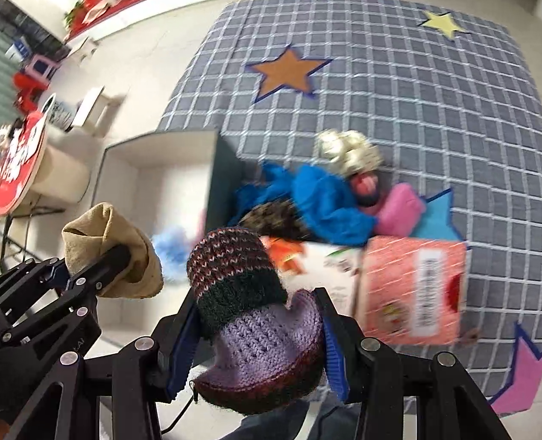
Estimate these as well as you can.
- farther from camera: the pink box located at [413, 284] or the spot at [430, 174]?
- The spot at [430, 174], by depth.
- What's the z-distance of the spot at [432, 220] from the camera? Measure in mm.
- It's 296 millimetres away.
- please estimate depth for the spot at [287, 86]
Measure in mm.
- I'd say 397 millimetres.
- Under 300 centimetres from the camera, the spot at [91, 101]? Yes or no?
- yes
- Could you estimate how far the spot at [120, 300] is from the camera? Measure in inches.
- Estimated at 14.7 inches.
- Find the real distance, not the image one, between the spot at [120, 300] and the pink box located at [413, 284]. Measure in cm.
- They're about 42.0 centimetres apart.
